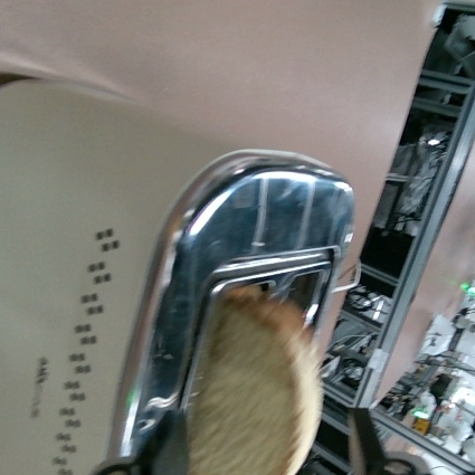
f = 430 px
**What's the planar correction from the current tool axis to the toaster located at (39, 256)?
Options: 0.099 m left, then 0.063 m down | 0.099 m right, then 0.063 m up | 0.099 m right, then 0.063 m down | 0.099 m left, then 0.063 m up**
0.099 m left, then 0.063 m up

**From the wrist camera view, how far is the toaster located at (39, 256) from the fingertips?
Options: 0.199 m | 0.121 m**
0.121 m

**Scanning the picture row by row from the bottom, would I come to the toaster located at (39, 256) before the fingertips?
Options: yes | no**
no

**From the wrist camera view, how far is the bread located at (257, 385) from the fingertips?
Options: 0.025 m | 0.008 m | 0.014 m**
0.025 m

